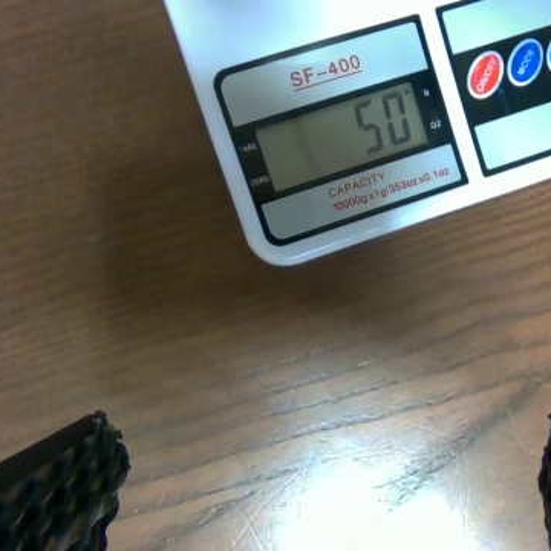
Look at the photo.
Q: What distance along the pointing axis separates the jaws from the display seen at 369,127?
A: I'd say 88 mm.
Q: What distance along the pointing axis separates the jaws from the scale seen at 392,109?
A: I'd say 91 mm.
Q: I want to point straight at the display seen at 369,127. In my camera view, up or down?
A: Up, as the camera sees it.
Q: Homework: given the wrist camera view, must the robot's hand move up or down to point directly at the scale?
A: Move up in the image.
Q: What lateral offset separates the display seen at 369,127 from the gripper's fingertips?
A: From here, 11 mm to the right.
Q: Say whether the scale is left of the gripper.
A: No
